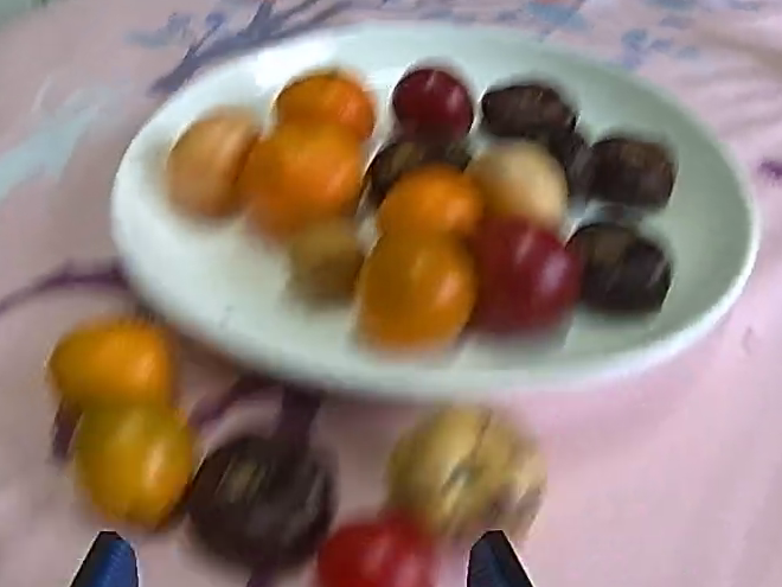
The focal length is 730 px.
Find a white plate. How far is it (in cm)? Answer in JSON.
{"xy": [715, 255], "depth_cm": 23.4}
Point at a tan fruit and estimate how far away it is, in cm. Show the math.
Location: (463, 474)
Opposite edges: (387, 482), (542, 461)
Size in pixels = √((542 − 387)² + (482 − 461)²) = 156 px
Actual size ≈ 4.0 cm
Distance = focal length × actual size ÷ size in pixels = 730 × 4.0 ÷ 156 = 18.7 cm
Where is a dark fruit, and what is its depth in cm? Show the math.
Location: (262, 501)
Opposite edges: (190, 487), (332, 518)
Size in pixels = √((332 − 190)² + (518 − 487)²) = 145 px
Actual size ≈ 4.1 cm
Distance = focal length × actual size ÷ size in pixels = 730 × 4.1 ÷ 145 = 20.6 cm
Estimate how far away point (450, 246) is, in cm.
22.7
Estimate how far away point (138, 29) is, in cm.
48.8
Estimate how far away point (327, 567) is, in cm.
17.5
